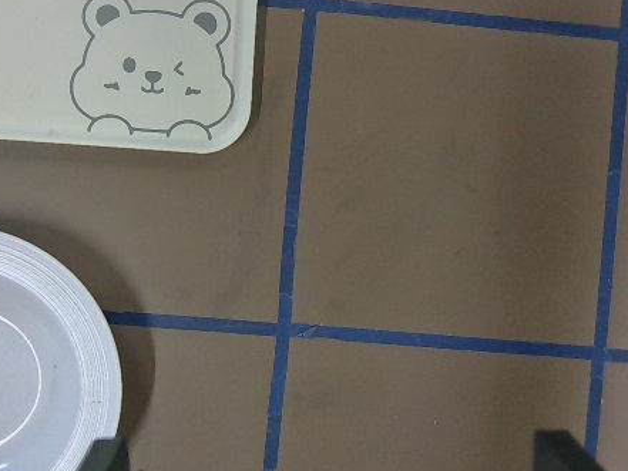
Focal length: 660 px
- camera range to pixel <548, 140> (millimetres): 499
- pixel <587, 303> to pixel <244, 83> dist (millimetres): 302
- estimated 3D distance, pixel <492, 215> to pixel <548, 140> (millimetres): 70
- pixel <251, 426> camera depth (millimetres): 486
